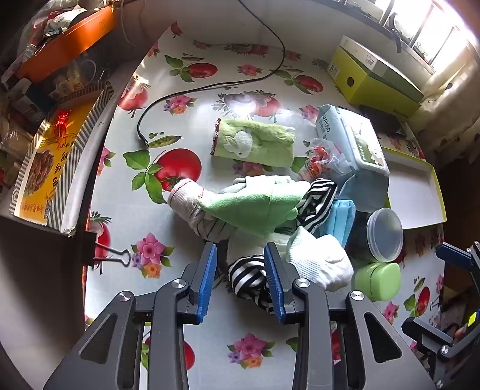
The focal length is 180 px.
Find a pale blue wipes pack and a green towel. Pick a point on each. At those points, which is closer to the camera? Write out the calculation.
Pale blue wipes pack: at (349, 135), depth ≈ 21.2 cm
Green towel: at (255, 142), depth ≈ 23.5 cm
Depths: 21.2 < 23.5
Answer: pale blue wipes pack
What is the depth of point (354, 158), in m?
0.200
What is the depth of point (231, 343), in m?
0.179
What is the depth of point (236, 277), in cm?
17.5
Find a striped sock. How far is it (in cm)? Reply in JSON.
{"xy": [250, 277], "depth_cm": 16.9}
